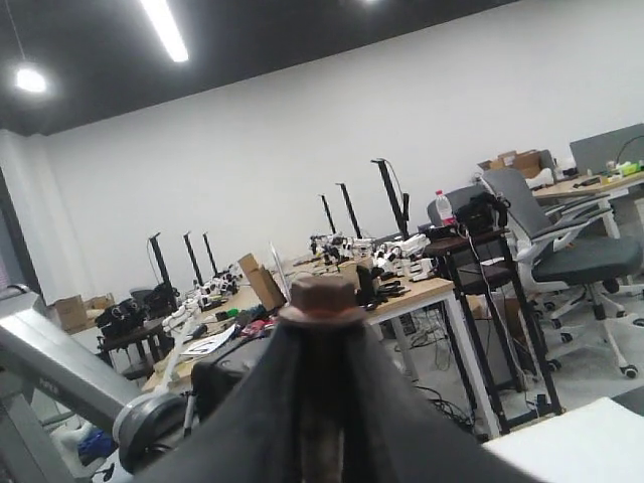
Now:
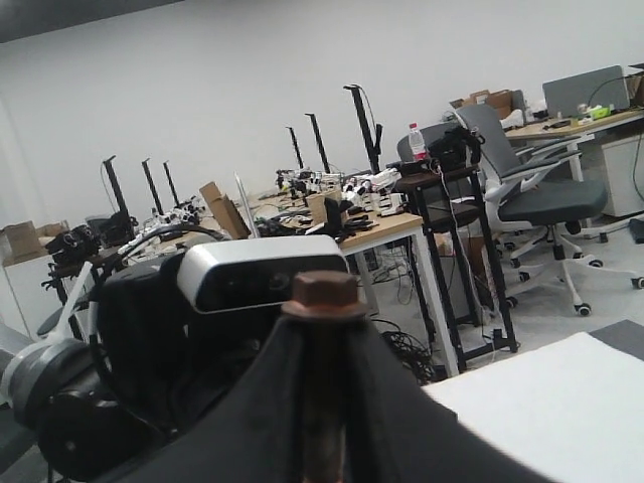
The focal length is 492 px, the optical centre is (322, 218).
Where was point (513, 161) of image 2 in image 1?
[543, 221]
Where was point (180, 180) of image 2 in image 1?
[218, 251]
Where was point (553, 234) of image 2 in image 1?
[592, 294]
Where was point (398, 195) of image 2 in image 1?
[429, 260]
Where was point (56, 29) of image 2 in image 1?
[107, 117]
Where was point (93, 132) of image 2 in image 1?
[138, 208]
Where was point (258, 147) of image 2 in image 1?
[292, 215]
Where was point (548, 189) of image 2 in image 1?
[582, 247]
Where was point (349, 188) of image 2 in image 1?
[380, 255]
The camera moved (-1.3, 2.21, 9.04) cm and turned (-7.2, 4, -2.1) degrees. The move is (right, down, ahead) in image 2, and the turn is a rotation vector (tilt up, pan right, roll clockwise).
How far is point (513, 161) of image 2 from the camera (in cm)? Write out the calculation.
Match in image 1: (543, 221)
Lens distortion: small
With the camera's turn undone = (543, 221) rotated by (7.2, -4, 2.1) degrees = (505, 167)
Disparity in x = 505 - 513 = -8 px, too small to triangulate
Depth ≈ 259.3 cm
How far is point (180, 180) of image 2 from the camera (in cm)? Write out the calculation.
Match in image 1: (218, 251)
Lens distortion: small
With the camera's turn undone = (218, 251) rotated by (7.2, -4, 2.1) degrees = (181, 185)
Disparity in y = 185 - 180 = 5 px, too small to triangulate
Depth ≈ 450.2 cm
